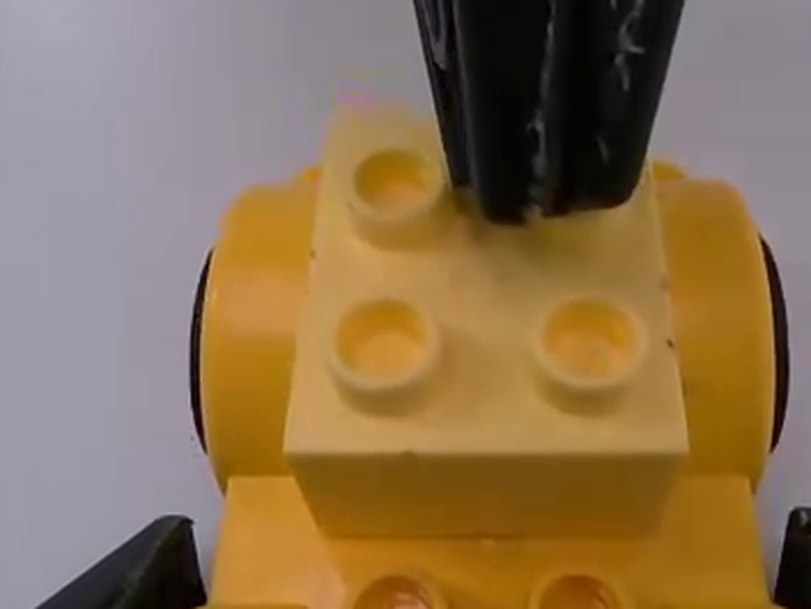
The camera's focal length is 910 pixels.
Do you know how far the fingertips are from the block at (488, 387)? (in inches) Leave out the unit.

1.2

